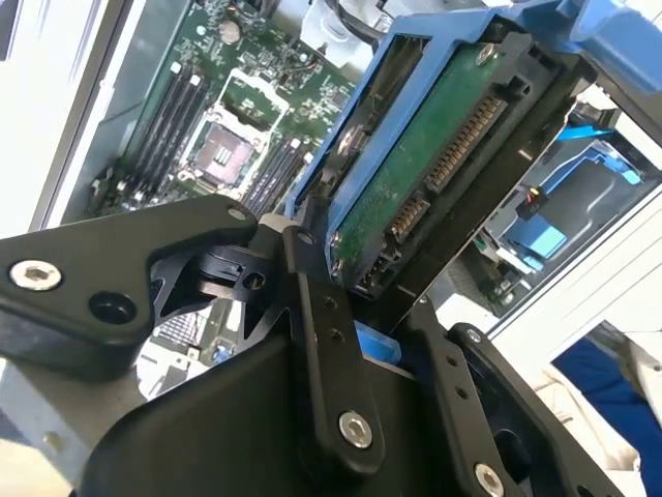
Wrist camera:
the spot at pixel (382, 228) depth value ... 10.7 centimetres
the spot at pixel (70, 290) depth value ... 6.2 centimetres
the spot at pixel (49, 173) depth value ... 30.8 centimetres
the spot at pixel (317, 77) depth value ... 41.9 centimetres
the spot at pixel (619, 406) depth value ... 90.7 centimetres
